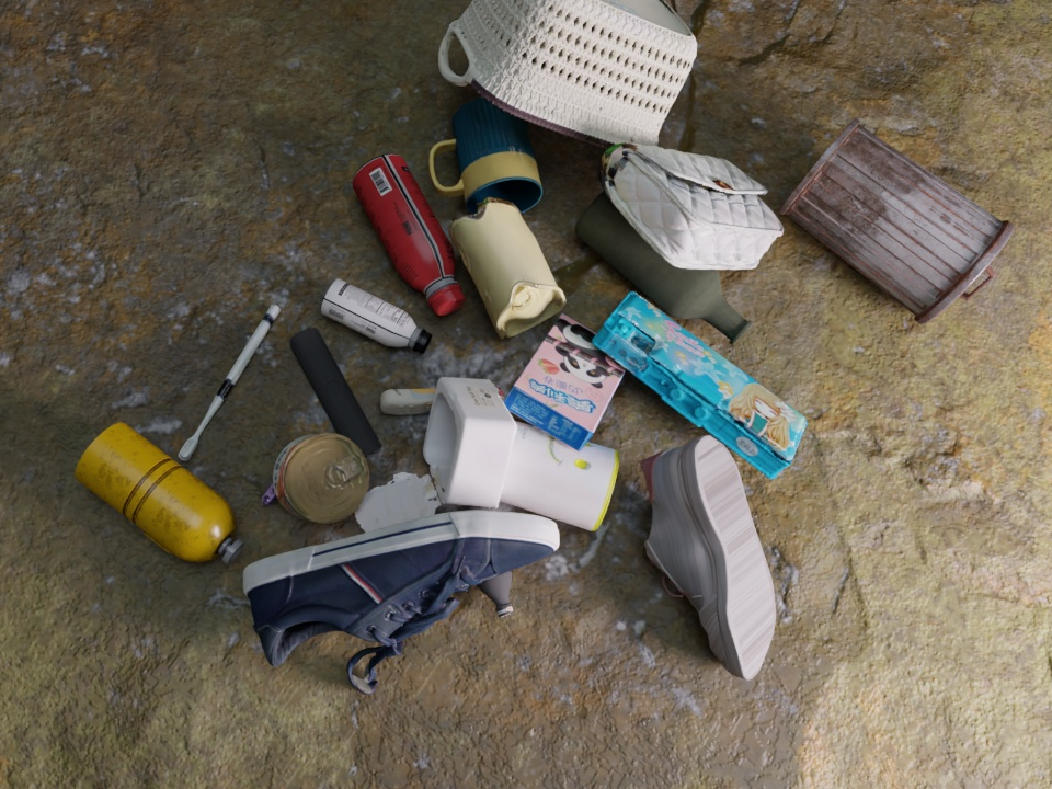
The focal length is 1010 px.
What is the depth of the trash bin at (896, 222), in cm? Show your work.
Endpoints: (820, 158), (982, 286)
Real size ≈ 21.8 cm
Size in the image = √((982 - 820)² + (286 - 158)²) = 206 px
Depth = focal length × real size / size in the image = 1010 × 21.8 / 206 = 106.9 cm
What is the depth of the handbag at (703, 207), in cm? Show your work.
Endpoints: (606, 195), (783, 226)
Real size ≈ 18.4 cm
Size in the image = √((783 - 606)² + (226 - 195)²) = 180 px
Depth = focal length × real size / size in the image = 1010 × 18.4 / 180 = 103.2 cm
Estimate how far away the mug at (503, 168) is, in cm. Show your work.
Endpoints: (476, 98), (476, 212)
Real size ≈ 12.2 cm
Size in the image = 212 - 98 = 114 px
Depth = focal length × real size / size in the image = 1010 × 12.2 / 114 = 108.1 cm
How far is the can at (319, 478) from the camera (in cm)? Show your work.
Endpoints: (272, 478), (369, 478)
Real size ≈ 9.3 cm
Size in the image = 369 - 272 = 97 px
Depth = focal length × real size / size in the image = 1010 × 9.3 / 97 = 96.8 cm
